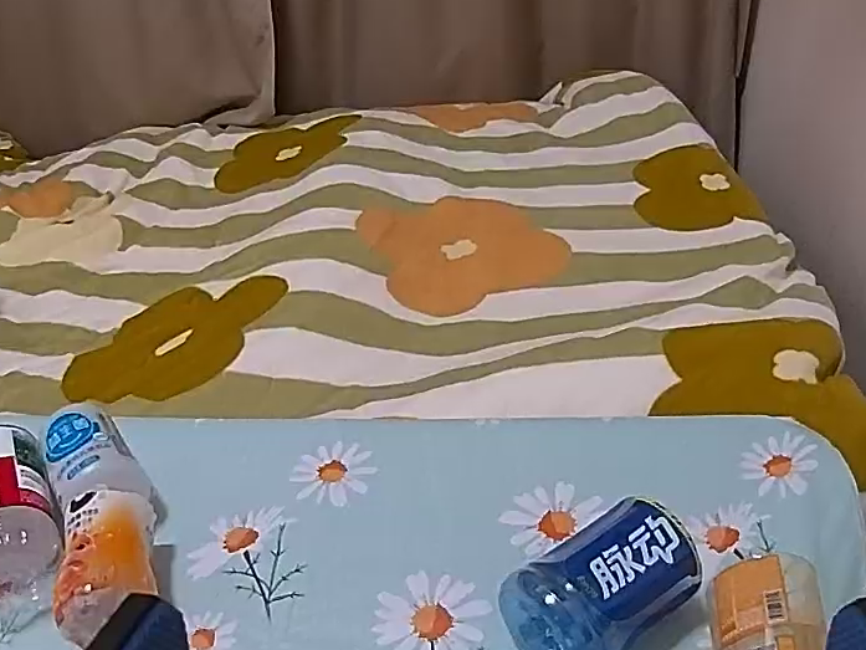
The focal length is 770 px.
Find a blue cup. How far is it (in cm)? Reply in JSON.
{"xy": [603, 598], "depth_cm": 34.2}
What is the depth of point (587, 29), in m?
1.542
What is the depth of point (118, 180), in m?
1.267
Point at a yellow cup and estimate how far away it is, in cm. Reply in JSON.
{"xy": [773, 648], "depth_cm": 31.5}
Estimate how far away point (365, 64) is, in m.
1.523
